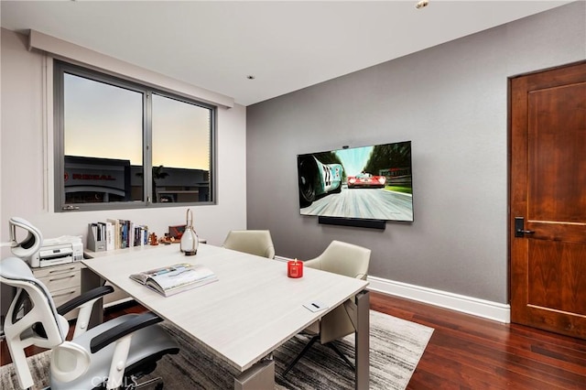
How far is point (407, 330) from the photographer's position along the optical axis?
2.52 m

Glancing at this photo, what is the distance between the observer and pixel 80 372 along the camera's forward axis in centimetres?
112

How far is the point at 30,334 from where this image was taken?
1.18m

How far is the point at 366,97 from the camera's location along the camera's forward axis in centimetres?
355

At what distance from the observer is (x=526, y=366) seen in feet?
6.55

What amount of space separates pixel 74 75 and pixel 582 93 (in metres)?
5.17

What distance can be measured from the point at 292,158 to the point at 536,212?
3.03 meters

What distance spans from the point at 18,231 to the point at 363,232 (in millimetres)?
3724

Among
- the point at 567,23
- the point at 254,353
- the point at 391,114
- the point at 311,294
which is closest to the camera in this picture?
the point at 254,353

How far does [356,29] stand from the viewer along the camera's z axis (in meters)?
2.71

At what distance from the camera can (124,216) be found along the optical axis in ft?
11.5

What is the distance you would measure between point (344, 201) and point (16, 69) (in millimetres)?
3868

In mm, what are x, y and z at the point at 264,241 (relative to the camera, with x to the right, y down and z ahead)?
(-327, 524, 3051)

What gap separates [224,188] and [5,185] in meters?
2.61

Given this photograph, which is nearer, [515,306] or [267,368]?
[267,368]

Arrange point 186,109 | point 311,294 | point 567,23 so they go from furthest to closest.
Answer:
point 186,109, point 567,23, point 311,294

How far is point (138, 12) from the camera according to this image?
243cm

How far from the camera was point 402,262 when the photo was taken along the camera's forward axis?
328 cm

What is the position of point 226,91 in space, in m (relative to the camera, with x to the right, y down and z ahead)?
(-1.05, -1.65, 4.27)

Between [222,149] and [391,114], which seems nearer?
[391,114]

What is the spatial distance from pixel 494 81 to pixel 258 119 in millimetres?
3392

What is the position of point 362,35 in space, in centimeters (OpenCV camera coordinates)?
(72, -166, 280)

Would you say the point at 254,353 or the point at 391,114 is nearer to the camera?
the point at 254,353
